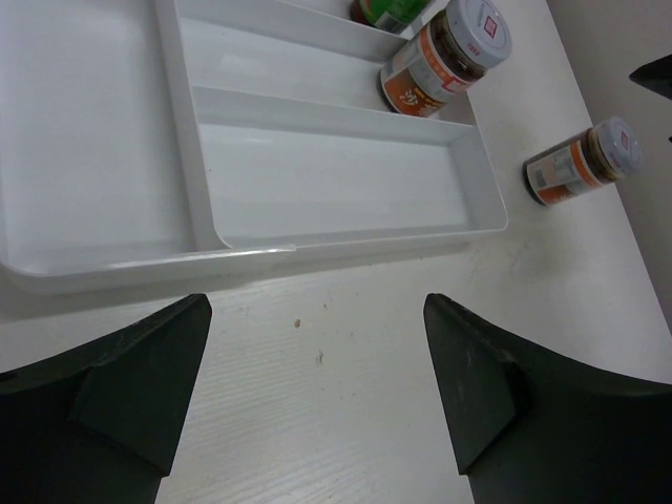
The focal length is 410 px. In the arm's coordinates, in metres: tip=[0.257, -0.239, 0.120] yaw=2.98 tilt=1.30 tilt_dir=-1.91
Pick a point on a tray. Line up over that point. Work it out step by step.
Tray: pixel (292, 167)
Where the gripper would land: (219, 344)
Gap right in the image ≈ 0.039 m
Gap up in the image ≈ 0.128 m
Image right, in the arm's axes = (cos(yaw), sin(yaw)) = (cos(2.98), sin(2.98)) = (-0.987, 0.161)
Image up, in the arm's axes = (-sin(yaw), cos(yaw)) = (-0.161, -0.987)
Move = gap right * image right + gap up * image up = 0.039 * (-0.987, 0.161) + 0.128 * (-0.161, -0.987) = (-0.059, -0.120) m
Target = tip + move = (0.257, -0.239) + (-0.059, -0.120) = (0.198, -0.359) m
Distance to move = sqrt((-0.059)^2 + (-0.120)^2) = 0.134 m
Lined up before moving (within 0.02 m)? 0.134 >= 0.02, so no
